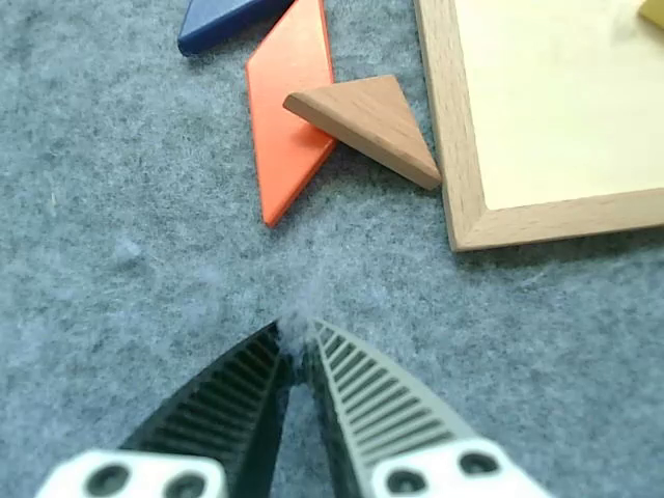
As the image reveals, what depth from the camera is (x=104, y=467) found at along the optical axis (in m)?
0.07

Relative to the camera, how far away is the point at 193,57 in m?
0.14

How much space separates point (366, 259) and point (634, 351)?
0.246 ft

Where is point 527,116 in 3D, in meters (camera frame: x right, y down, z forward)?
(0.054, -0.037, 0.131)

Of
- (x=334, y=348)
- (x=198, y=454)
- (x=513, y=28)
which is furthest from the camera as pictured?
(x=513, y=28)

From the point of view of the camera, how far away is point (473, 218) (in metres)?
0.12

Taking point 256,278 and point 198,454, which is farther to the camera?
point 256,278

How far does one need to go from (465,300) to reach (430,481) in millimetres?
67

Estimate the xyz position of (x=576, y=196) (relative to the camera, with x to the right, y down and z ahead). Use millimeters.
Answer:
(66, -14, 127)

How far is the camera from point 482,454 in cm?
7.5

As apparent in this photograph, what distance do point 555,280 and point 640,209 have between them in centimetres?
2.7

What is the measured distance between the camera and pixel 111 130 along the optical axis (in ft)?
0.47

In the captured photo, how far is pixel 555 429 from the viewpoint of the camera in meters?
0.12

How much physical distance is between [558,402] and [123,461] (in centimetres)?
10.7

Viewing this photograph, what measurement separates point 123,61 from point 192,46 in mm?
24

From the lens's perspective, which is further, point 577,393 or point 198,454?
point 577,393

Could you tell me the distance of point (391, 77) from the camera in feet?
0.43

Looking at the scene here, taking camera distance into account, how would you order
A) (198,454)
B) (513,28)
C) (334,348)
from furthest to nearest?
(513,28) > (334,348) > (198,454)

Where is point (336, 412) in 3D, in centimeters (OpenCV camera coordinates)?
(0.1, 3.1, 9.0)

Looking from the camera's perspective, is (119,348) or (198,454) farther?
(119,348)

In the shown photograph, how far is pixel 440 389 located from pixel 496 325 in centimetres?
2.3

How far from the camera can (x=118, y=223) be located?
141mm

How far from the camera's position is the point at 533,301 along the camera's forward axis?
0.13 meters
